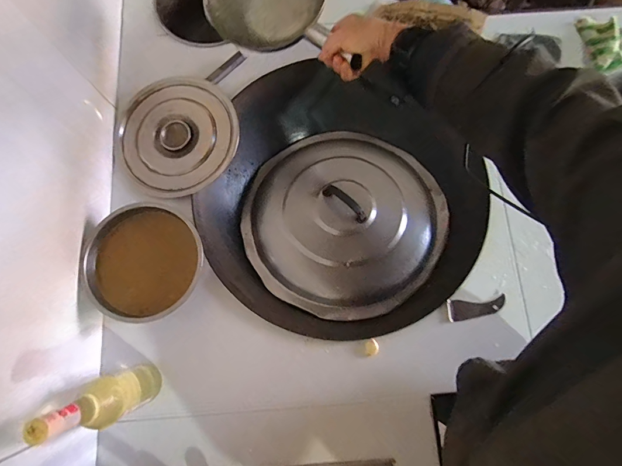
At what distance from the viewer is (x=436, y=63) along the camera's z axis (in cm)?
41.6

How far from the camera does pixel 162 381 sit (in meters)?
0.606

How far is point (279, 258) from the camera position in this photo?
27.33 inches

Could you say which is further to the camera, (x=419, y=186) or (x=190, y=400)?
(x=419, y=186)

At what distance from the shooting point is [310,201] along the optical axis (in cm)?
70.3

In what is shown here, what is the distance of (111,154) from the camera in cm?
70.2

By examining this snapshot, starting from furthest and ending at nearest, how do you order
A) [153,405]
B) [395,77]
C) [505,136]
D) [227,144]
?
[227,144]
[153,405]
[395,77]
[505,136]

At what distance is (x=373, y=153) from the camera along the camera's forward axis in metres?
0.772

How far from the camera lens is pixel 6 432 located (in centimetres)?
41.9

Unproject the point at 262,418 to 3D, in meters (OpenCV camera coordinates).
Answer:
(-0.085, 0.329, 0.603)

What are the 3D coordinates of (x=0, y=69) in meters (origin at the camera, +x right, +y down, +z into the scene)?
(-0.408, -0.214, 0.446)

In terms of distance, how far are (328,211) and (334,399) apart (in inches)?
13.90

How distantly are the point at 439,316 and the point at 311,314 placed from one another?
0.241 meters

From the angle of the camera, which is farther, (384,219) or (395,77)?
(384,219)

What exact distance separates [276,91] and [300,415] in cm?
66.4

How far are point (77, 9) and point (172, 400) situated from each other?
0.737 m

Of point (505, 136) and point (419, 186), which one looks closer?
point (505, 136)

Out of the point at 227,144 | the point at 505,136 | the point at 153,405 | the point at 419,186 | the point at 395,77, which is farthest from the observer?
the point at 419,186

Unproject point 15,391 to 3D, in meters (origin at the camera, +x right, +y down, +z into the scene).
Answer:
(-0.385, 0.207, 0.443)

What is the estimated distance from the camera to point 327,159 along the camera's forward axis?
771 mm

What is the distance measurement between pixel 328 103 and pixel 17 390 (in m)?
0.758

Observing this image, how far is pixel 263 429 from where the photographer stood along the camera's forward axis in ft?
1.960

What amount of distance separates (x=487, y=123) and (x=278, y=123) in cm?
51.3
